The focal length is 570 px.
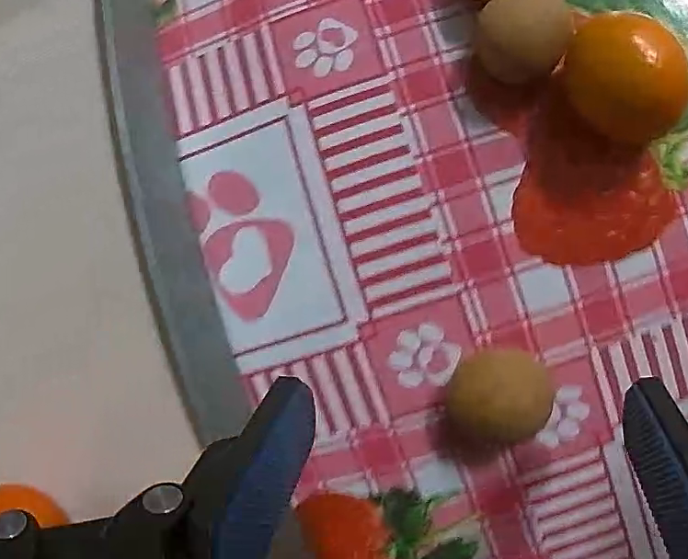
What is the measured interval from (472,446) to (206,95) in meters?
0.13

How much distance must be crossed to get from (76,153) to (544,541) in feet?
0.64

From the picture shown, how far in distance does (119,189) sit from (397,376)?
10.4 cm

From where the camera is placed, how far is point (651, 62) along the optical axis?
11.3 cm

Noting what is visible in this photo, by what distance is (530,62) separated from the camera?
0.13 meters

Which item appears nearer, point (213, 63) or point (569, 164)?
point (569, 164)

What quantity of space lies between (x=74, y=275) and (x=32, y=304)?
0.02 m

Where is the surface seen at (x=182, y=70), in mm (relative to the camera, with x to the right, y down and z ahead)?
(-54, -65, 169)

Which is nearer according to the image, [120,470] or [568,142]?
[568,142]

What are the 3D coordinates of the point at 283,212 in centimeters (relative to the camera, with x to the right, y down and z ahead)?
(-1.8, -1.9, 16.4)

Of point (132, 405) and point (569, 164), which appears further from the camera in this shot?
point (132, 405)

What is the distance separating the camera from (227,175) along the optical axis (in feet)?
0.55

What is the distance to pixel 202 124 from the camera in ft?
0.55

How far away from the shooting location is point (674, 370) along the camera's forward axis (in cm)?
14.4

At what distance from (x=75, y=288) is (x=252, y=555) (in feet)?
0.41

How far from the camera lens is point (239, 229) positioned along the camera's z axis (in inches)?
6.57

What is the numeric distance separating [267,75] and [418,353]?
93 millimetres

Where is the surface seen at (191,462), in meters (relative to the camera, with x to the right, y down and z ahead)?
(-0.050, 0.058, 0.171)

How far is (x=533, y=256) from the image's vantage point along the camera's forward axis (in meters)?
0.15

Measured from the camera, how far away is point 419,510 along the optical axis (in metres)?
0.16

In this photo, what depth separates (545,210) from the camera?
149 millimetres
